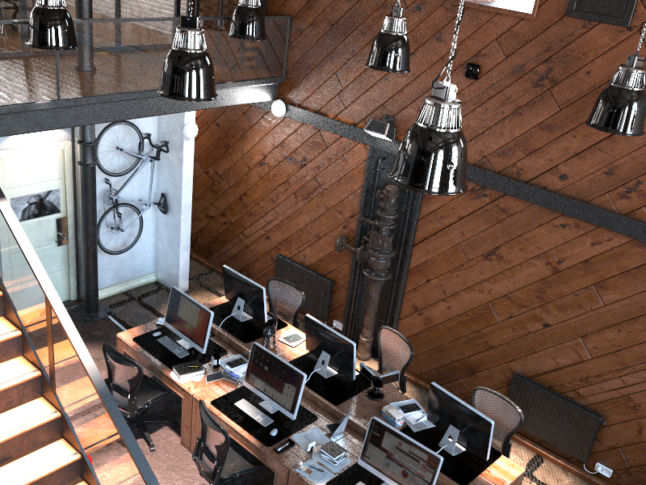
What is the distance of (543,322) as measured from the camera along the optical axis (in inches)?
300

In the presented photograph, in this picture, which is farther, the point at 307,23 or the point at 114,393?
the point at 307,23

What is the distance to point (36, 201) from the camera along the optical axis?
884 centimetres

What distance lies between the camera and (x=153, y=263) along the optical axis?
1045 cm

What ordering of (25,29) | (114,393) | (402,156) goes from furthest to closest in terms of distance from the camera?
(114,393)
(25,29)
(402,156)

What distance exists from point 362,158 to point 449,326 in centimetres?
227

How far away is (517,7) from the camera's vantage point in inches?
296

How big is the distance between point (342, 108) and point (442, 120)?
16.1 ft

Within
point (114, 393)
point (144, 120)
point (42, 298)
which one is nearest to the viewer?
point (42, 298)

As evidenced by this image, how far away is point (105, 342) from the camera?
8.92 meters

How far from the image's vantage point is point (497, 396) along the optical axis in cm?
708

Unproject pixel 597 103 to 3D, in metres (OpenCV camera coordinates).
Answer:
(2.14, -1.08, 5.64)

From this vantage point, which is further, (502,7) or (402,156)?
(502,7)

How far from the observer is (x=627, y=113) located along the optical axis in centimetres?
549

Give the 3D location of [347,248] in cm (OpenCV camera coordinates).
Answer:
(31, 8, 906)

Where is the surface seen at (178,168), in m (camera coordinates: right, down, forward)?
(-1.92, -0.98, 9.57)

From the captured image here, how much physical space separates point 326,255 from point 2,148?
13.6 feet

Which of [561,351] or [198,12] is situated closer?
[561,351]

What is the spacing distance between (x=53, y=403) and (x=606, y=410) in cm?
537

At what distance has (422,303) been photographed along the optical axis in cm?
861

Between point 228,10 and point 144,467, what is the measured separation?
6287 mm

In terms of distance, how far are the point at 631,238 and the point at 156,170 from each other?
613cm

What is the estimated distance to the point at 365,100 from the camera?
27.8 ft
